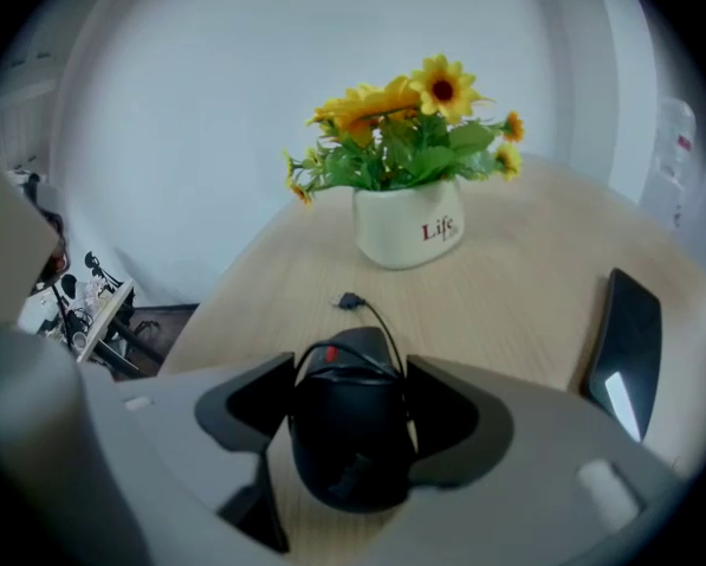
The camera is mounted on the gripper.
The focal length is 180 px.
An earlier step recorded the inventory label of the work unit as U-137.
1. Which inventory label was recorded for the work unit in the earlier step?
The recorded inventory label was U-137.
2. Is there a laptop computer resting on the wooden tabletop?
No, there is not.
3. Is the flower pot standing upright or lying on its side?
The flower pot is standing upright.
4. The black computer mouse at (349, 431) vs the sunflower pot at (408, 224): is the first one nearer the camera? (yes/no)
yes
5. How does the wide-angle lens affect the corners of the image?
They are darkened.
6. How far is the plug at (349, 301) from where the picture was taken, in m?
0.16
